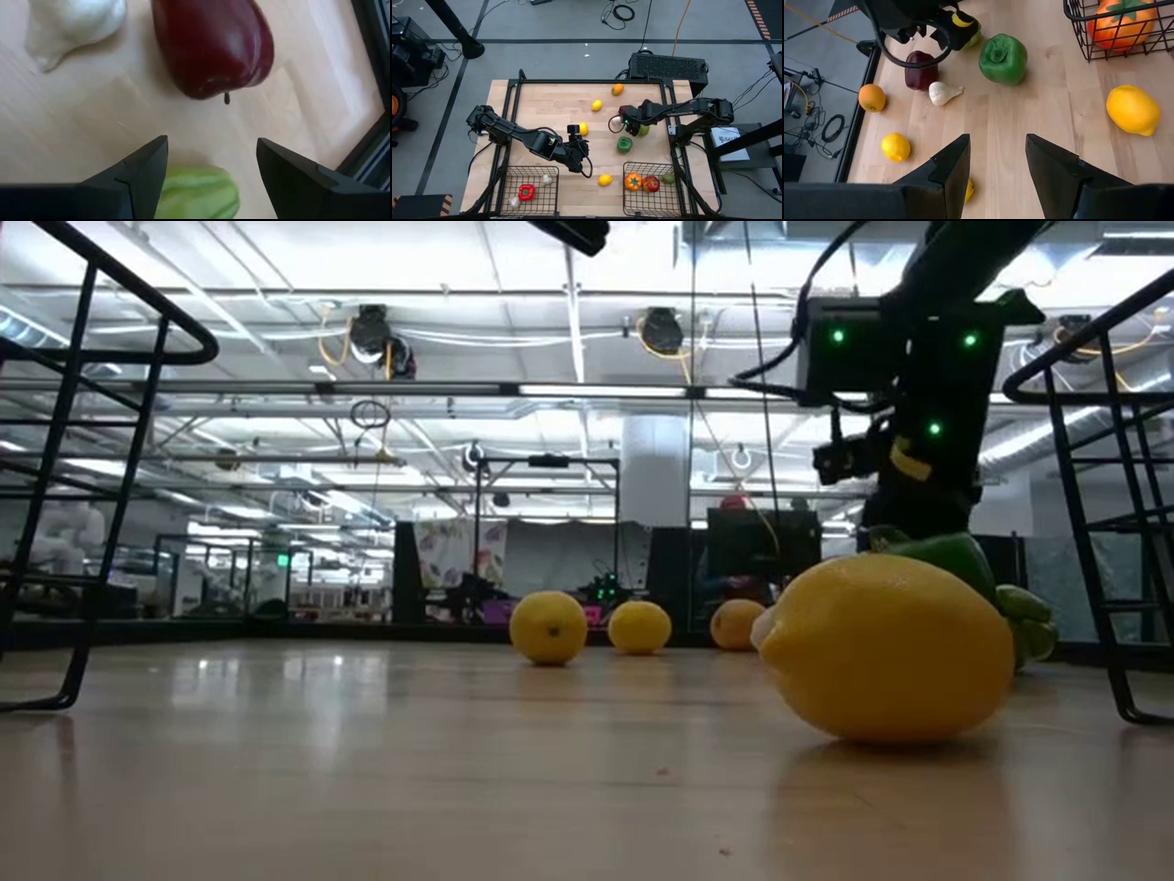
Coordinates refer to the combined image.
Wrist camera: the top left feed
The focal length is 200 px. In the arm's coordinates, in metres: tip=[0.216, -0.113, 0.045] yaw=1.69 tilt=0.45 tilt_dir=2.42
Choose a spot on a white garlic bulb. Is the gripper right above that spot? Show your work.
White garlic bulb: pixel (77, 22)
Going straight down, the gripper lands at: (184, 127)
Offset right in the image ≈ -0.069 m
Offset up in the image ≈ 0.062 m
Image right, in the arm's axes = (cos(yaw), sin(yaw)) = (cos(1.69), sin(1.69)) = (-0.119, 0.993)
Image up, in the arm's axes = (-sin(yaw), cos(yaw)) = (-0.993, -0.119)
Move = offset right × image right + offset up × image up = -0.069 × (-0.119, 0.993) + 0.062 × (-0.993, -0.119) = (-0.053, -0.076) m
Target = tip + move = (0.216, -0.113) + (-0.053, -0.076) = (0.163, -0.189) m
Length of the move = √((-0.053)² + (-0.076)²) = 0.093 m
Lined up (within 0.02 m)? 0.093 ≥ 0.02, so no
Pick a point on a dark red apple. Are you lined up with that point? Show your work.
Dark red apple: pixel (212, 45)
Going straight down, the gripper lands at: (184, 127)
Offset right in the image ≈ -0.005 m, ignoring height (the point only appears right of the landing spot because of the viewpoint)
Offset up in the image ≈ 0.051 m
Image right, in the arm's axes = (cos(yaw), sin(yaw)) = (cos(1.69), sin(1.69)) = (-0.119, 0.993)
Image up, in the arm's axes = (-sin(yaw), cos(yaw)) = (-0.993, -0.119)
Move = offset right × image right + offset up × image up = -0.005 × (-0.119, 0.993) + 0.051 × (-0.993, -0.119) = (-0.050, -0.011) m
Target = tip + move = (0.216, -0.113) + (-0.050, -0.011) = (0.166, -0.124) m
Length of the move = √((-0.050)² + (-0.011)²) = 0.051 m
Lined up (within 0.02 m)? 0.051 ≥ 0.02, so no
